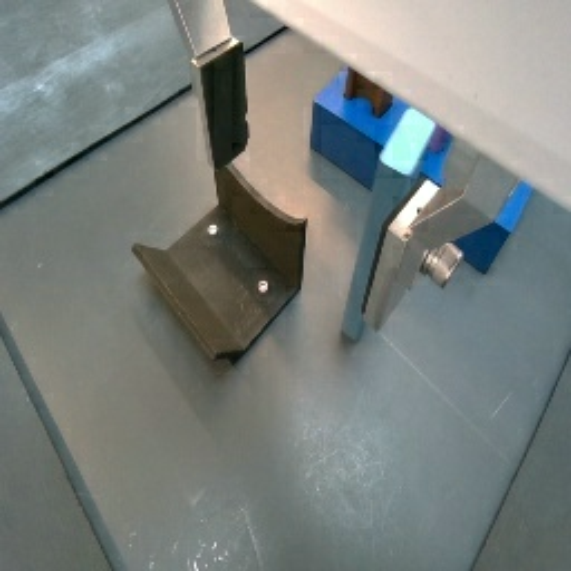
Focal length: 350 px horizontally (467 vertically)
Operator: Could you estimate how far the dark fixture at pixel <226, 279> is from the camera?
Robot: about 340 mm
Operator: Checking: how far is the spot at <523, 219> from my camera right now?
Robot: about 388 mm
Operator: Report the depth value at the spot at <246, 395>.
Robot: about 297 mm
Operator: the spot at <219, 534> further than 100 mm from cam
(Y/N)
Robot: Y
